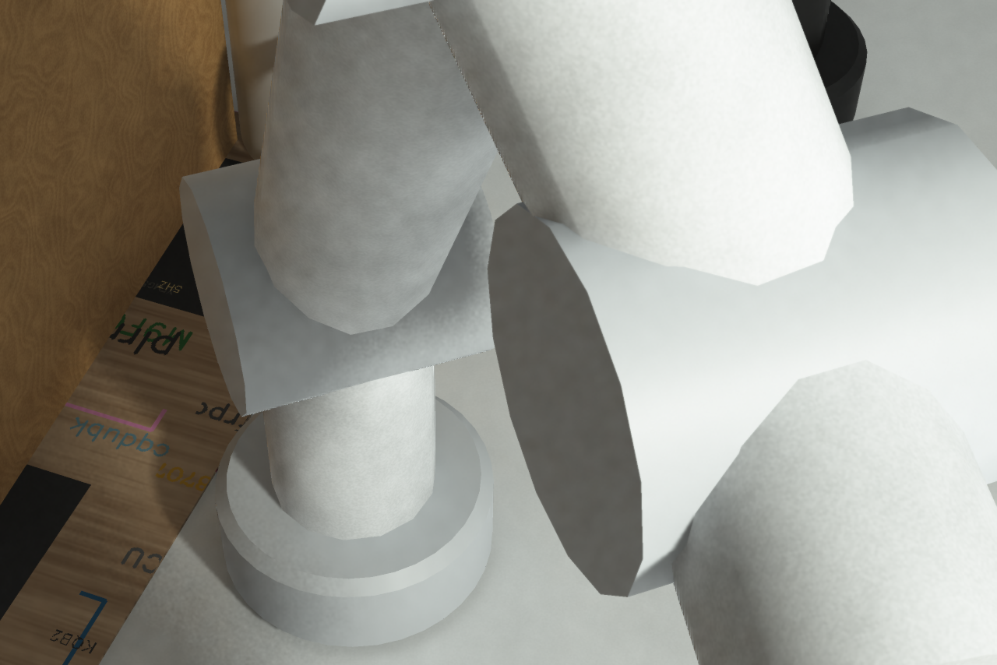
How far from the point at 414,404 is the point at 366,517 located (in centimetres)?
4.5

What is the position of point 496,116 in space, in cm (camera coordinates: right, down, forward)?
(0.0, -3.3, 26.5)

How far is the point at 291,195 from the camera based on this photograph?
381 millimetres

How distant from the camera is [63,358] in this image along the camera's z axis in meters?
0.599

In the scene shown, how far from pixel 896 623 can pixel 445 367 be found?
1.293ft

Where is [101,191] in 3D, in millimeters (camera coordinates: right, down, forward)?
(-137, -49, 597)

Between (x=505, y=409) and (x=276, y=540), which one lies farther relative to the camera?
(x=505, y=409)

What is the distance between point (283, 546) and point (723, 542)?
0.289 metres

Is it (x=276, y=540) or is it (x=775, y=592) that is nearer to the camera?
(x=775, y=592)

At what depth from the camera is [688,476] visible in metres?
0.259

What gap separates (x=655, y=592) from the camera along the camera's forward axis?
0.561 m

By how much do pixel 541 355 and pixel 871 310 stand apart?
5.6 centimetres

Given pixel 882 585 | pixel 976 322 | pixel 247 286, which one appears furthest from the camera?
pixel 247 286

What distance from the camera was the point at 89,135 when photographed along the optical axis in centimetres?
57.8

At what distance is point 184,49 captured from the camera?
636 mm

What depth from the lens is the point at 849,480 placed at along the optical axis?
0.253 meters

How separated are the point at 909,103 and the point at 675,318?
507 millimetres

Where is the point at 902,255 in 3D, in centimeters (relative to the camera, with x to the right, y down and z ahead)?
(6.3, -1.2, 26.9)

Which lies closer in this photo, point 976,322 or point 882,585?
point 882,585

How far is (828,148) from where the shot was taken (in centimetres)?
26.7

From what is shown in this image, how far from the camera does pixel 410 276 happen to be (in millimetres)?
416

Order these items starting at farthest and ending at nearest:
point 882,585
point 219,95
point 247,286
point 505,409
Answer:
point 219,95
point 505,409
point 247,286
point 882,585

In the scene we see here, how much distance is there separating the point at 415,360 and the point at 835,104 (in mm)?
286
